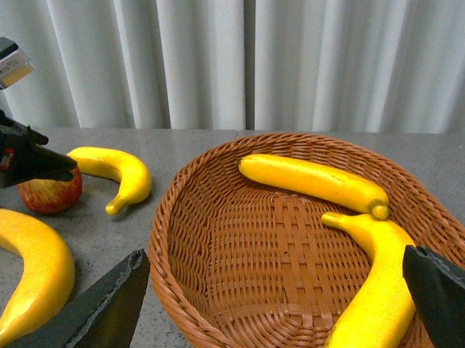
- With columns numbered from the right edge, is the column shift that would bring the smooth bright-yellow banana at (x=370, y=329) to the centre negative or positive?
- Positive
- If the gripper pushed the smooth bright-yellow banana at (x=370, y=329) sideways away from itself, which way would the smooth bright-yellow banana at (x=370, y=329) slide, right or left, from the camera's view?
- Right
